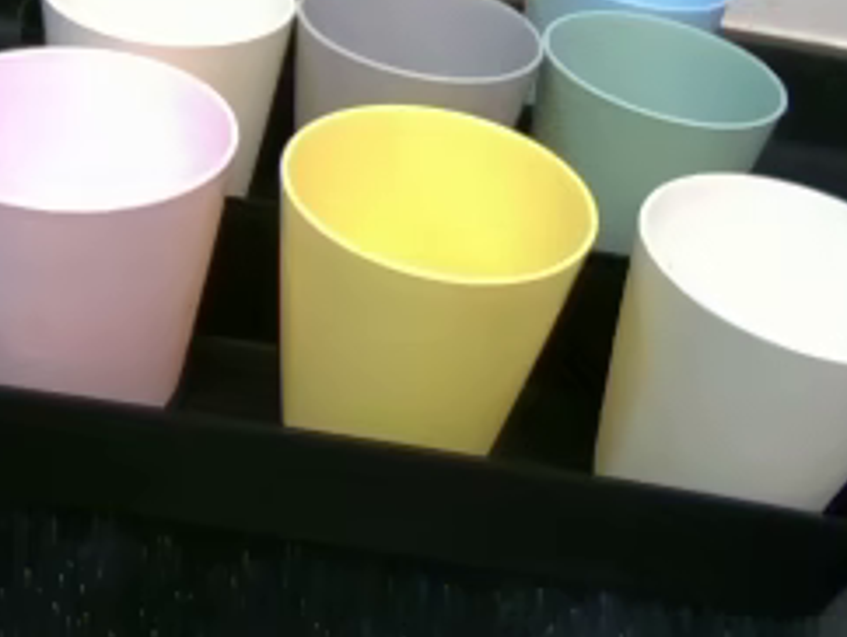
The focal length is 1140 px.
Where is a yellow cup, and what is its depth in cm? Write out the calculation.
Pixel: (439, 218)
Edges: (402, 439), (451, 114)
Span in the image = √((451 - 402)² + (439 - 114)²) = 329 px
Physical span ≈ 9.1 cm
Depth = focal length × physical span / span in the image = 1140 × 9.1 / 329 = 31.5 cm
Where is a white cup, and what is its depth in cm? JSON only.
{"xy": [757, 285], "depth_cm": 31.0}
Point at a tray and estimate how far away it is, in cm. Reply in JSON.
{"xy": [197, 463], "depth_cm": 27.5}
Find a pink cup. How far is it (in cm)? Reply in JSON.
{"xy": [75, 145], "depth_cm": 31.6}
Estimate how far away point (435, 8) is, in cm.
39.1
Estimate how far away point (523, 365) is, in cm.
28.6
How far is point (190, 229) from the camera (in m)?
0.278
